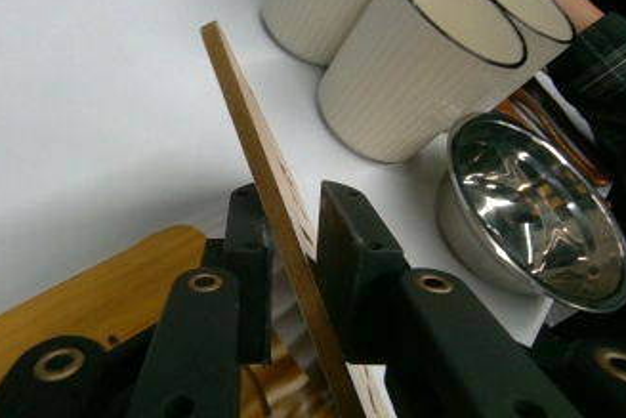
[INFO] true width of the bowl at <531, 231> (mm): 122
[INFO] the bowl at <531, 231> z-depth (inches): 11.3
